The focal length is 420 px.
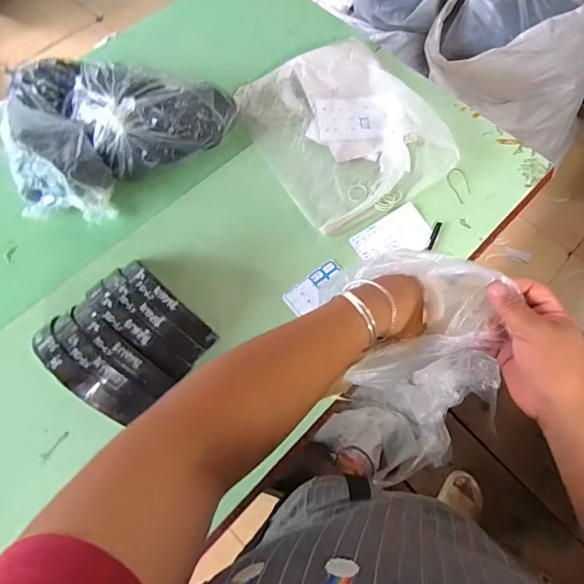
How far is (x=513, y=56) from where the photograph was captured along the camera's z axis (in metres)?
1.274

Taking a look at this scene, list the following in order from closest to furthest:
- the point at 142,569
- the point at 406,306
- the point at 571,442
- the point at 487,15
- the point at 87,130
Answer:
1. the point at 142,569
2. the point at 571,442
3. the point at 406,306
4. the point at 87,130
5. the point at 487,15

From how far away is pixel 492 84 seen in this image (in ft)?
4.540

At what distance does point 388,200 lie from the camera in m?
0.844

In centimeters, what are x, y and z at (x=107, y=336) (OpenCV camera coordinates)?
(-27.2, 5.9, 70.8)

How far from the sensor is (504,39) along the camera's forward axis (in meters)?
1.225

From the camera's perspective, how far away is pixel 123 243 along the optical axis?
0.918 metres

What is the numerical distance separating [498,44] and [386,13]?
1.507 ft

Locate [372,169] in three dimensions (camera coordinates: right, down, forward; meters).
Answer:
(0.180, -0.272, 0.882)

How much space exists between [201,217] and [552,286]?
4.204ft

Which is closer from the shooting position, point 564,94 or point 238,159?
point 238,159

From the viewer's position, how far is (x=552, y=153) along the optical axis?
1.443 m

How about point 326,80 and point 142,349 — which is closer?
point 142,349

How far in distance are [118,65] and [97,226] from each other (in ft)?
1.049

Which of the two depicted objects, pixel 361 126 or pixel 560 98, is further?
pixel 560 98

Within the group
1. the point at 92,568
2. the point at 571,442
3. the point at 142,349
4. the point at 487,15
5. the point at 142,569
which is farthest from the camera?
the point at 487,15

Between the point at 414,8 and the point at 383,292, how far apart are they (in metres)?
1.482

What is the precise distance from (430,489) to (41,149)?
1.241m

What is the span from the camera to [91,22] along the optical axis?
218.3 cm

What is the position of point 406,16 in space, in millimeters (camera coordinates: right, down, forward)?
(436, -1046, 1445)

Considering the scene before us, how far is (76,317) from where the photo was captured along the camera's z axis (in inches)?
29.40

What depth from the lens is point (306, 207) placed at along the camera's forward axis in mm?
872

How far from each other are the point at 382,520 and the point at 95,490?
17.5 cm
